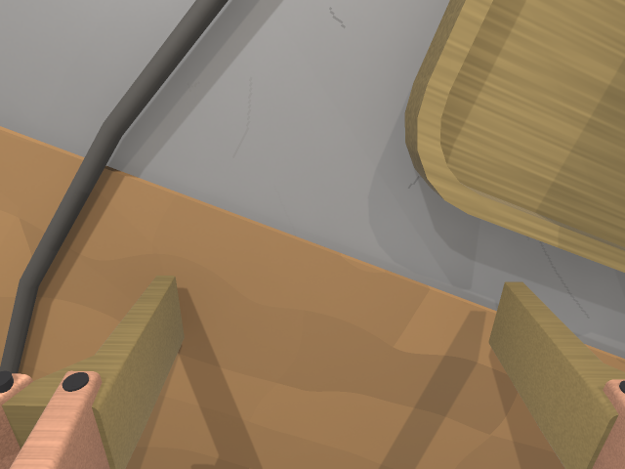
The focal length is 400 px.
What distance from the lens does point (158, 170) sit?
0.113 metres

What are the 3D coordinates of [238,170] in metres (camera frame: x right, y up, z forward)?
(-0.021, 0.018, 0.114)

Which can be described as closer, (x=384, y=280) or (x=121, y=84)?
(x=121, y=84)

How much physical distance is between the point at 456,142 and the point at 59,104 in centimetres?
10.8

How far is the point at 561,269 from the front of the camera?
131 mm

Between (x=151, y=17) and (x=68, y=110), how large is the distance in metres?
0.034

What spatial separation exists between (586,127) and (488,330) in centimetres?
6.9

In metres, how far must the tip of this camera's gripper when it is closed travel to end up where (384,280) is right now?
0.017

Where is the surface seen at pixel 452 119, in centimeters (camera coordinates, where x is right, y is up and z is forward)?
(3.8, 3.1, 10.8)

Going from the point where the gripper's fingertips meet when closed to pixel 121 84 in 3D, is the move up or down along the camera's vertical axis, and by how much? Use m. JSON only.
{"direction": "up", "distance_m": 0.063}

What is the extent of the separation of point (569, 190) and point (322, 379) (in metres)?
0.100

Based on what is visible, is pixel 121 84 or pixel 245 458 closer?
pixel 121 84

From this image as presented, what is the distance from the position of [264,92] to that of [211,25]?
0.020 meters

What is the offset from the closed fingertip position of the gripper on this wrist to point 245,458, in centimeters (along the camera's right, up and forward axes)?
(-3.4, -6.3, 3.0)

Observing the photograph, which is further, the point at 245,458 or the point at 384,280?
the point at 245,458

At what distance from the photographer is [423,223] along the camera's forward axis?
122mm

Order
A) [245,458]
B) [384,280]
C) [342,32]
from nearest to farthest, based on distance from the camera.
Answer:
[342,32]
[384,280]
[245,458]

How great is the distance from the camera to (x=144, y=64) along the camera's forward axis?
0.103 metres

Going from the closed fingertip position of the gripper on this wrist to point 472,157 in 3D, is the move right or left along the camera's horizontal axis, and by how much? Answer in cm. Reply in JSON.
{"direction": "right", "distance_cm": 3.7}

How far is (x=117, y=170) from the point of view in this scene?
0.112 metres

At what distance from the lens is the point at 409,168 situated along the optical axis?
0.380 ft

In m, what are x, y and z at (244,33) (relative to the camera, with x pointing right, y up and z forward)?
(-0.017, 0.051, 0.101)

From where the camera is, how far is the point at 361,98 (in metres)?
0.108

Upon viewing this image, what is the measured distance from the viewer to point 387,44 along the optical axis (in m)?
0.103

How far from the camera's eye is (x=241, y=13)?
0.099 metres

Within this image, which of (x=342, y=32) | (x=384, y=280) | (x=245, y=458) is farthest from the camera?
(x=245, y=458)
